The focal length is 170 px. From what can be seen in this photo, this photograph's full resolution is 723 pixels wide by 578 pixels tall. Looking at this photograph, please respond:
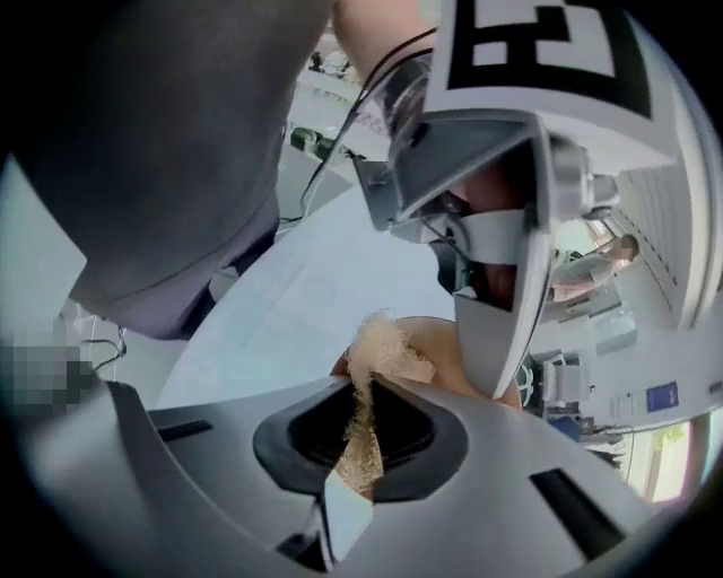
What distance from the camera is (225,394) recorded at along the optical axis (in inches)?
7.56

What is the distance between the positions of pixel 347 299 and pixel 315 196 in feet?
4.882

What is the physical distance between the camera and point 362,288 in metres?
0.345

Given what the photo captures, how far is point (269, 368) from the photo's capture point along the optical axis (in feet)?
0.758

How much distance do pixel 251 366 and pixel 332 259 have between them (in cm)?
24.1

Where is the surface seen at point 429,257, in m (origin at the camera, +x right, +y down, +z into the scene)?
(0.188, -0.095, 0.473)

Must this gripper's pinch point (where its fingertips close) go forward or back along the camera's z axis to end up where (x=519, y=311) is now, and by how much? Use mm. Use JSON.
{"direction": "back", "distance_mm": 63}

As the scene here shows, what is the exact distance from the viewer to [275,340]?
0.248 metres

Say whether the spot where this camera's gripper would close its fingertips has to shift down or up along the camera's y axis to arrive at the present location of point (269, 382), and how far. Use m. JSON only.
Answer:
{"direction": "down", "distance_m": 0.089}

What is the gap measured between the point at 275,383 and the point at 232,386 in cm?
6.9

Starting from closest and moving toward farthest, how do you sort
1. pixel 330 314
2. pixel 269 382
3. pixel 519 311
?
pixel 519 311 → pixel 269 382 → pixel 330 314

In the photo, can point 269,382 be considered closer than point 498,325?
No

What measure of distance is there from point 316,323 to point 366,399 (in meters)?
0.223

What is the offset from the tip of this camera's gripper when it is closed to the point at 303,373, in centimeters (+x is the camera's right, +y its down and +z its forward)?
(-9.3, 8.1, 14.4)

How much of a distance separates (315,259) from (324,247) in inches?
1.31

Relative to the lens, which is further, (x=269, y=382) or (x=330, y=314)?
(x=330, y=314)

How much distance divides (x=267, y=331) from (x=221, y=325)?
0.073 meters

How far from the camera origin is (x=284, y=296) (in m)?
0.273

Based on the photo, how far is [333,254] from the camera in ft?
1.115

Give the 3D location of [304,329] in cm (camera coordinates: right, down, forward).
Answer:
(-10.3, 6.5, 27.5)

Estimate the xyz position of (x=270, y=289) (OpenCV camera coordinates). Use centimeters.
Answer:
(-15.9, -0.2, 26.4)

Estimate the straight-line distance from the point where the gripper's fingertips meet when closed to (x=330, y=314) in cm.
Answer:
20.3

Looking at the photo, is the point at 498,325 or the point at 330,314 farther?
the point at 330,314

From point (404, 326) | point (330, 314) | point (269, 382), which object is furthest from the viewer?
point (330, 314)

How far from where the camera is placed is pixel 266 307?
25.4 cm

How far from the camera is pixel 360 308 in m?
0.329

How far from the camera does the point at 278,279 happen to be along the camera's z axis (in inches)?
10.82
